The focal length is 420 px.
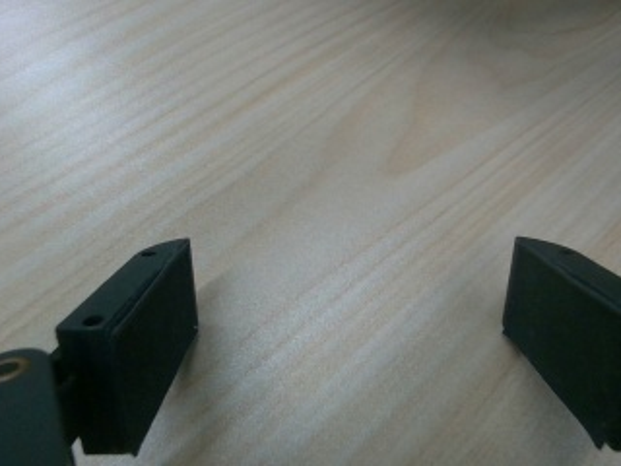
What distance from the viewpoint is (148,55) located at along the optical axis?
0.160 meters

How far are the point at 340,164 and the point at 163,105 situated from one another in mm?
66

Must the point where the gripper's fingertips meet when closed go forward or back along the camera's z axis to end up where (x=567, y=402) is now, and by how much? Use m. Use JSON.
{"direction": "back", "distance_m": 0.039}

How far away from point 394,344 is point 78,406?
7.1cm

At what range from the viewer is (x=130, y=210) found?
0.126 meters

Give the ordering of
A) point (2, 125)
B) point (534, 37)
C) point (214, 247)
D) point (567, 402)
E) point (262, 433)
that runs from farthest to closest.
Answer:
point (534, 37), point (2, 125), point (214, 247), point (262, 433), point (567, 402)

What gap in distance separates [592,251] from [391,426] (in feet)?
0.255

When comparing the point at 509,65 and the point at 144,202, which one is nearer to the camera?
the point at 144,202

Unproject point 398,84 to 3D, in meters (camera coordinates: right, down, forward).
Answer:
(0.032, -0.054, 0.153)

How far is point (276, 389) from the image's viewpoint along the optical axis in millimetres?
102

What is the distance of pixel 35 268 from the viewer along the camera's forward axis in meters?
0.117

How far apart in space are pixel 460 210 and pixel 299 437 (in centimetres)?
7.8

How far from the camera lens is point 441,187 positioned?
13.1 cm

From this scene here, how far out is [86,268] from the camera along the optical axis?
0.117 metres

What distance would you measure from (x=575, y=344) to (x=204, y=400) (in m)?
0.080

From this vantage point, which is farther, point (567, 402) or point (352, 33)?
point (352, 33)

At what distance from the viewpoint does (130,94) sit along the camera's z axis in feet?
0.491

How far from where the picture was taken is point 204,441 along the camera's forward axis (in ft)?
0.317

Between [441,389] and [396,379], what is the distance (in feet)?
0.036

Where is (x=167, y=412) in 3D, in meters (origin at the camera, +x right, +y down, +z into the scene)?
(-0.034, 0.042, 0.100)

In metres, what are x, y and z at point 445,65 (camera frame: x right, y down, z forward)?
(0.051, -0.063, 0.158)

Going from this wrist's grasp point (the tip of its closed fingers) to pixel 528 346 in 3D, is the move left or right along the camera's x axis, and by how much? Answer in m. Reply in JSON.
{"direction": "right", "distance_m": 0.037}

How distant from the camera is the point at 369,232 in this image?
0.123 m

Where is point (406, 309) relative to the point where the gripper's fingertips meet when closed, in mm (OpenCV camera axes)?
(14, 13, -2)

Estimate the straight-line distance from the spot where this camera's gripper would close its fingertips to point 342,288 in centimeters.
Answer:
0.8

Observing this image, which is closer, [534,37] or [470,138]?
[470,138]

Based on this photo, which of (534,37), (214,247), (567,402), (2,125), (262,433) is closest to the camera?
(567,402)
